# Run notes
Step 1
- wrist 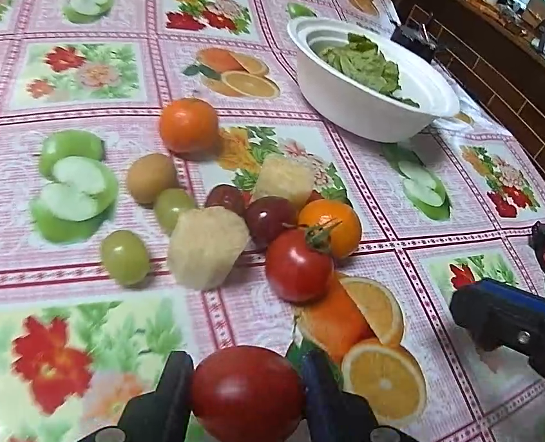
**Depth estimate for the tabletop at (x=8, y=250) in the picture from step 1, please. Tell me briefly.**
16.0 centimeters, roughly.

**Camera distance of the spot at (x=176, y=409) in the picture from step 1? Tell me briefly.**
Roughly 8.9 centimeters.

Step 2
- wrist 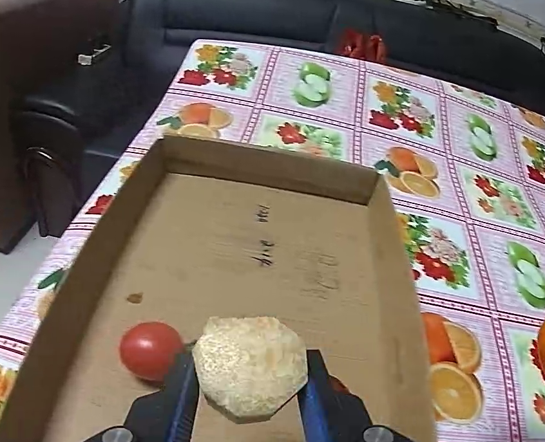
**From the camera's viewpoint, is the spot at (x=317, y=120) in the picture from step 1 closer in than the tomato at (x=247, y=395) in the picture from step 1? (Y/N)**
N

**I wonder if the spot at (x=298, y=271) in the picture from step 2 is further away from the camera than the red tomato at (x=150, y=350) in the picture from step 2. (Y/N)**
Y

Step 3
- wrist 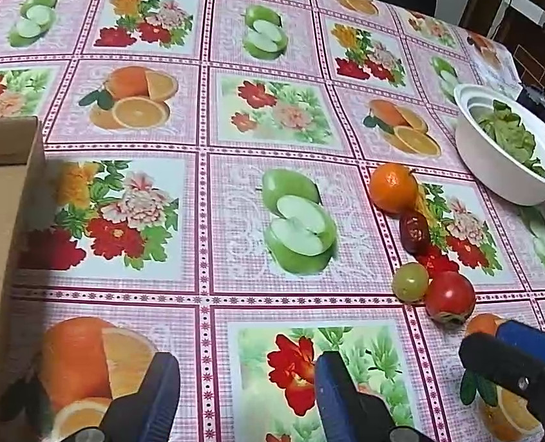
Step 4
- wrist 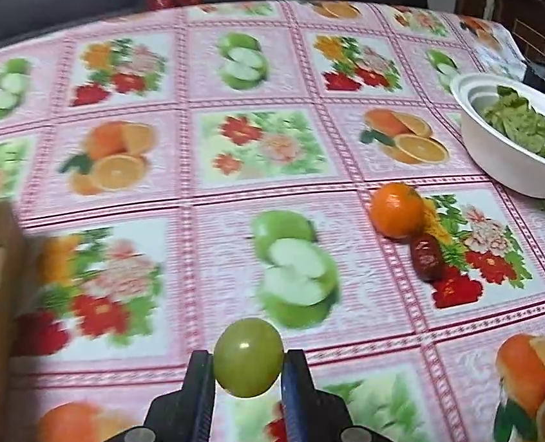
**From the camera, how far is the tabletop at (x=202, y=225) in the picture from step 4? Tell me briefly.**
Around 25.2 centimeters.

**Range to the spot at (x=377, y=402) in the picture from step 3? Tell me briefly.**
Its depth is about 9.1 centimeters.

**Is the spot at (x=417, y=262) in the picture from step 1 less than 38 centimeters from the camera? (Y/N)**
Y

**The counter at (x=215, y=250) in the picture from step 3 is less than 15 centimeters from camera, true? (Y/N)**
N

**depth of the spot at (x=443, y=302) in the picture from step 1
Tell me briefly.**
The depth is 22.6 centimeters.

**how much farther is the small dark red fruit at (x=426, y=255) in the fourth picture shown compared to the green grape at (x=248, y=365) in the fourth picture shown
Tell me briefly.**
About 11.2 centimeters.

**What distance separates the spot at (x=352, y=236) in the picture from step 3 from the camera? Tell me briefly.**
Somewhere near 26.0 centimeters.

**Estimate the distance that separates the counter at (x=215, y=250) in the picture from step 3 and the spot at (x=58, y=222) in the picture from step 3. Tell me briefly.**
Around 10.0 centimeters.

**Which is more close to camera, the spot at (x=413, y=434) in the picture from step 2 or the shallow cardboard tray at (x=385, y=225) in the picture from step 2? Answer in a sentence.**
The spot at (x=413, y=434) in the picture from step 2 is nearer.

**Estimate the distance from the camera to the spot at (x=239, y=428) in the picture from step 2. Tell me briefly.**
19.1 centimeters from the camera.

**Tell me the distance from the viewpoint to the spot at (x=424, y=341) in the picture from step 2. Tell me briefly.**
21.0 centimeters from the camera.

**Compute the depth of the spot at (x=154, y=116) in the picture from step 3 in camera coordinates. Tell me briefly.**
Looks like 29.8 centimeters.

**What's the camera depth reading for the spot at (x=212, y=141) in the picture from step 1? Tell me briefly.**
Estimated at 22.6 centimeters.

